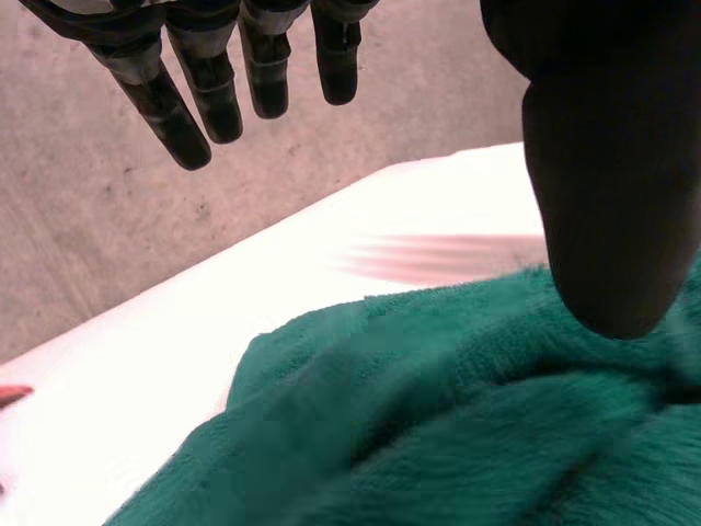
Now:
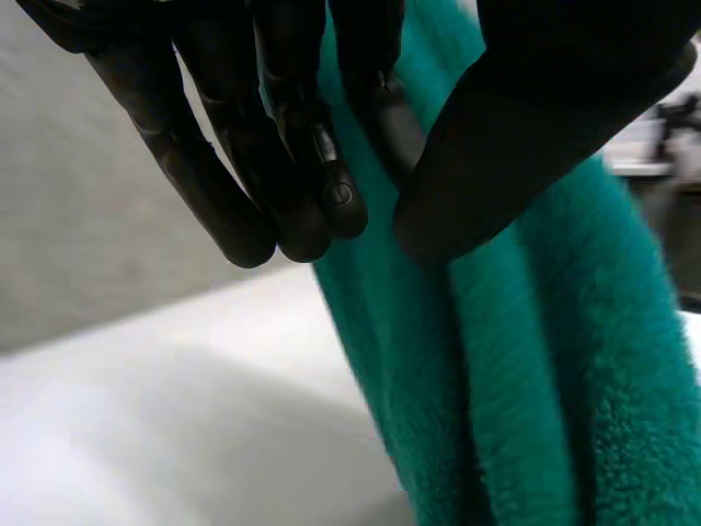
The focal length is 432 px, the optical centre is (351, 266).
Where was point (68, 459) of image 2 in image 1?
[167, 368]
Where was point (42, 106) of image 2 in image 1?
[78, 64]
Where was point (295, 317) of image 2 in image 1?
[368, 219]
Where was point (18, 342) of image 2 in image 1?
[123, 293]
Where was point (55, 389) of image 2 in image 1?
[155, 321]
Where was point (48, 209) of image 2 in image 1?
[113, 165]
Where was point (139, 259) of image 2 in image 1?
[208, 199]
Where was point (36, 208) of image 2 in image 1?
[102, 166]
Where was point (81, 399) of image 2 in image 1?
[176, 323]
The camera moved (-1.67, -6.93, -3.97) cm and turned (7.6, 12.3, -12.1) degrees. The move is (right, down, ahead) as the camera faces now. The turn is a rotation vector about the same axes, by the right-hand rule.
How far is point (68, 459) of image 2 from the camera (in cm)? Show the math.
Same point in image 1: (167, 368)
Lens distortion: small
Without the rotation = (167, 368) rotated by (-7.6, -12.3, 12.1) degrees = (6, 389)
Shift in y = 389 - 459 = -70 px
Pixels from centre = 389 - 266 = 123 px
Depth = (focal length * move down - pixels from centre * move ahead) / shift = (432 * (-6.93) - 123 * (-3.97)) / (-70) = (-2993.76 - (-488.31)) / (-70) = -2505.45 / (-70) = 35.8 cm
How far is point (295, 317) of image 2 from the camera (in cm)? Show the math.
Same point in image 1: (368, 219)
Lens distortion: small
Without the rotation = (368, 219) rotated by (-7.6, -12.3, 12.1) degrees = (279, 271)
Shift in y = 271 - 317 = -46 px
Pixels from centre = 271 - 266 = 5 px
Depth = (focal length * move down - pixels from centre * move ahead) / shift = (432 * (-6.93) - 5 * (-3.97)) / (-46) = (-2993.76 - (-19.85)) / (-46) = -2973.91 / (-46) = 64.7 cm
